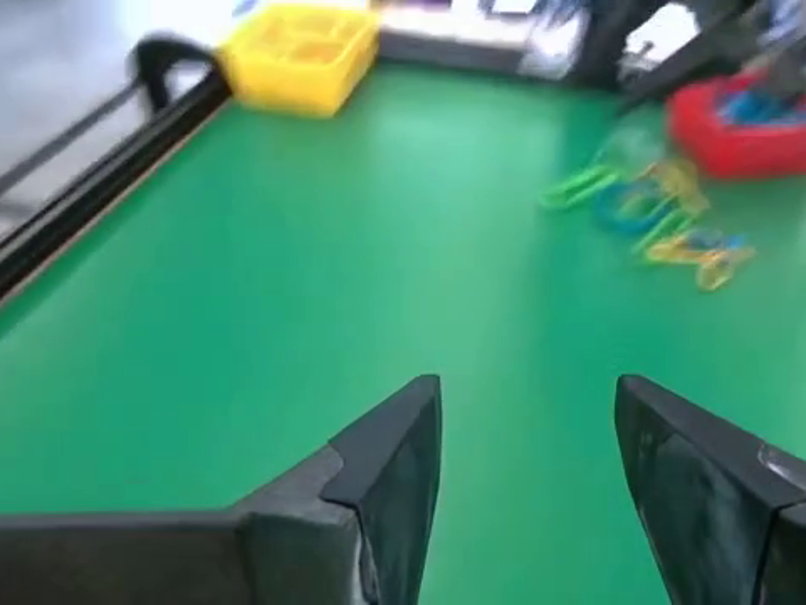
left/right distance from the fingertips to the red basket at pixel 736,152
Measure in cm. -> right 21 centimeters
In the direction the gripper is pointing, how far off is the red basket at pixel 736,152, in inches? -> 15 inches
